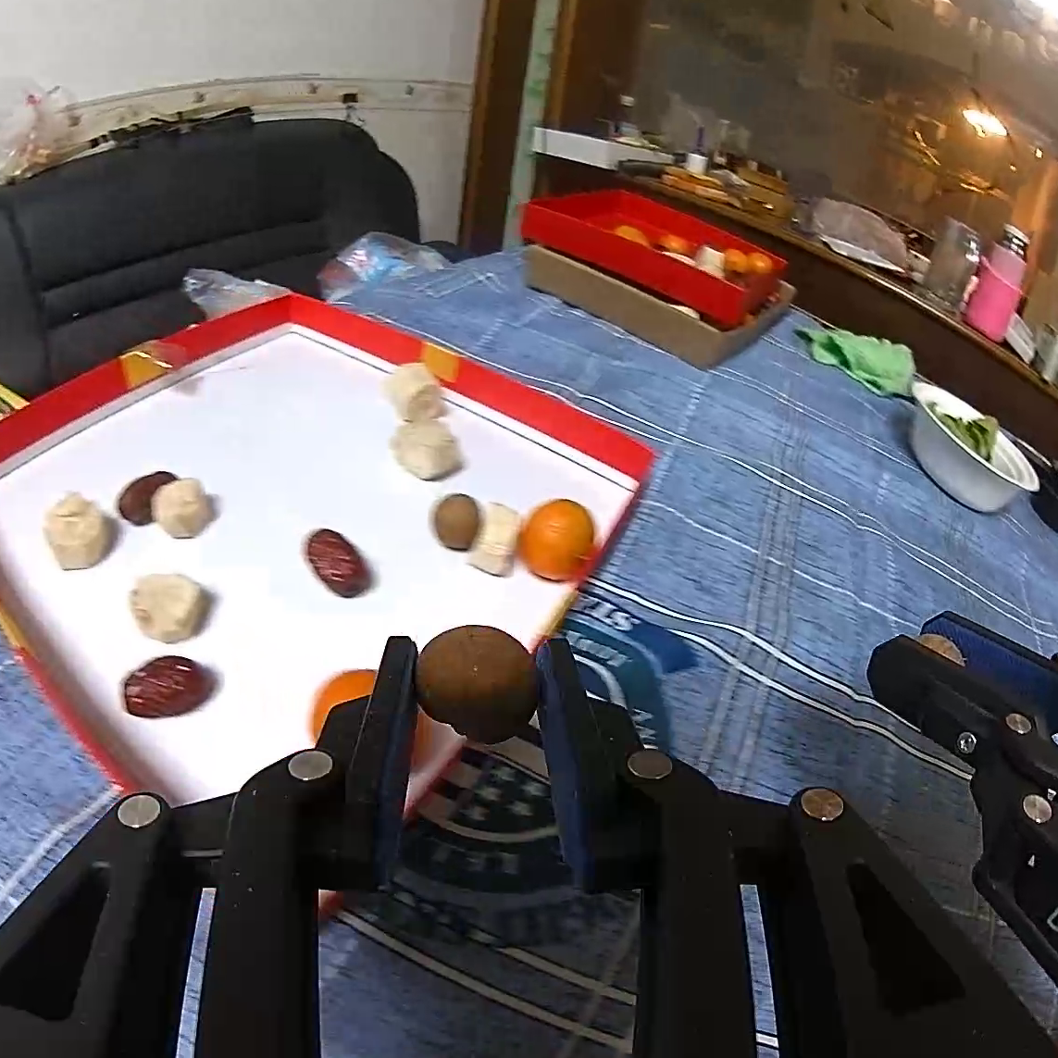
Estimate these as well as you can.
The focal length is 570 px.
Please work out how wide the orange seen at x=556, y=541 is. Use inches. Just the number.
1.1
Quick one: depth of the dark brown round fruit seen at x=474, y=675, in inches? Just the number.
4.2
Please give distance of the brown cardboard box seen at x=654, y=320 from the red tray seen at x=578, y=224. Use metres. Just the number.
0.121
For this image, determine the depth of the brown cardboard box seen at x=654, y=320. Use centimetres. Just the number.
44.2
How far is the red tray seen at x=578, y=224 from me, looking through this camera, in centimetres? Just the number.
47.1
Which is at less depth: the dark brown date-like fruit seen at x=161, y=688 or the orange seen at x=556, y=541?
dark brown date-like fruit
